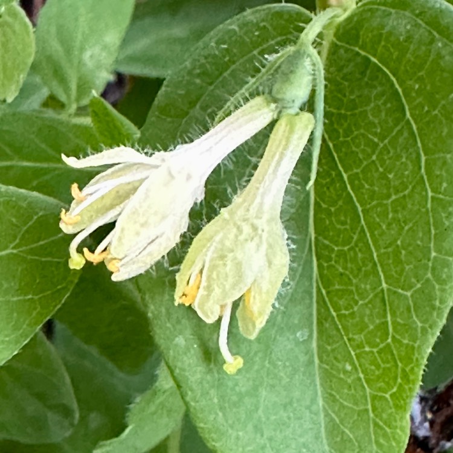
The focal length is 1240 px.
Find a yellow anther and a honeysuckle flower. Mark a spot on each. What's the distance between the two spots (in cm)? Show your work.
Yellow anther: pixel (248, 305), depth ≈ 7.1 cm
Honeysuckle flower: pixel (245, 244), depth ≈ 6.9 cm
Difference across the image ≈ 0.4 cm
Depth difference = 7.1 - 6.9 = 0.2 cm
Straight-line distance = sqrt(difference across the image^2 + depth difference^2) = sqrt(0.4^2 + 0.2^2) = 0.4 cm
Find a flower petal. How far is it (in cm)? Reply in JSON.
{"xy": [265, 284], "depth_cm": 7.0}
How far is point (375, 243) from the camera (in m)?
0.08
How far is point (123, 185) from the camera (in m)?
0.07
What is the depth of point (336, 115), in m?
0.08
